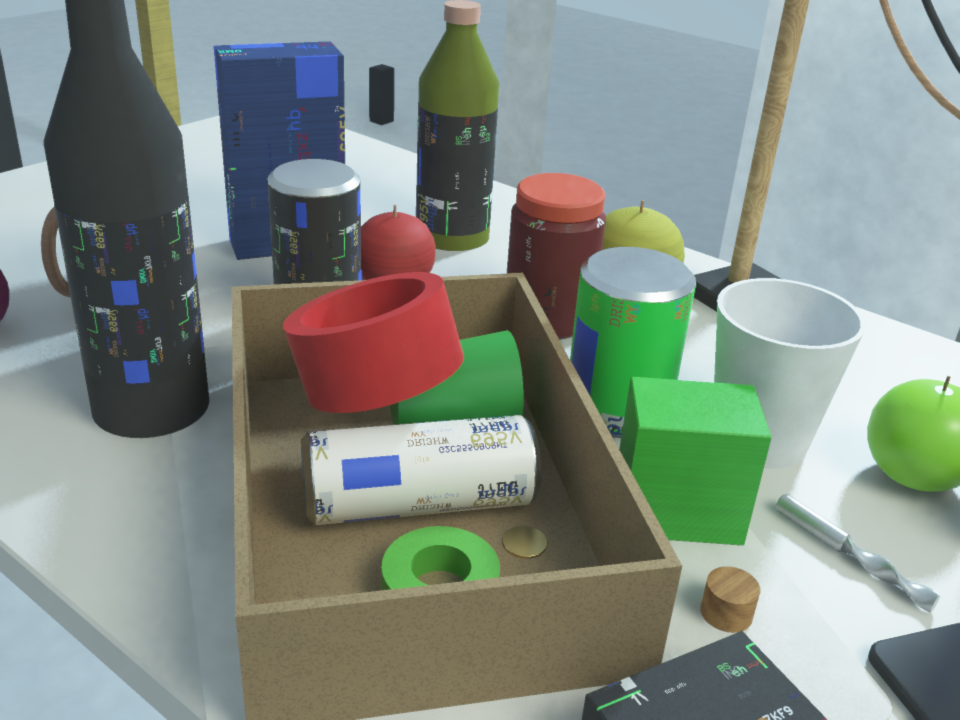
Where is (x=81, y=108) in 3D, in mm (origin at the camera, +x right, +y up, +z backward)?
(-216, 136, -545)

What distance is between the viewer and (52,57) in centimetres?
420.5

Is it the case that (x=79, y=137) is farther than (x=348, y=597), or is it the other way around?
(x=79, y=137)

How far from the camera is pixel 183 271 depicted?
0.611 metres

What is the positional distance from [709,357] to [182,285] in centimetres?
39.5

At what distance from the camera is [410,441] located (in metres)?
0.566

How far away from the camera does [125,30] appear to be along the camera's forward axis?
0.547 m

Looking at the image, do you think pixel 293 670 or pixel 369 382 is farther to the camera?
pixel 369 382

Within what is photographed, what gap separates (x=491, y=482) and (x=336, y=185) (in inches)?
10.17

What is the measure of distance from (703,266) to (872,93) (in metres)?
1.238

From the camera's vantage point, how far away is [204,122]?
1169 mm

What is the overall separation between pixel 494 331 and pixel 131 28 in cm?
453.0

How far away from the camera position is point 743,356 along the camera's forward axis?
617 mm

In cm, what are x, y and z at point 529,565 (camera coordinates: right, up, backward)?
(2.8, -11.5, -56.1)

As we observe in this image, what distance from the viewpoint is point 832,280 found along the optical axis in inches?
83.92

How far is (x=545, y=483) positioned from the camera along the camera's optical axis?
624 millimetres

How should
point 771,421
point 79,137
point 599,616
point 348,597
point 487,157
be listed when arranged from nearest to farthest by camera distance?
point 348,597 → point 599,616 → point 79,137 → point 771,421 → point 487,157
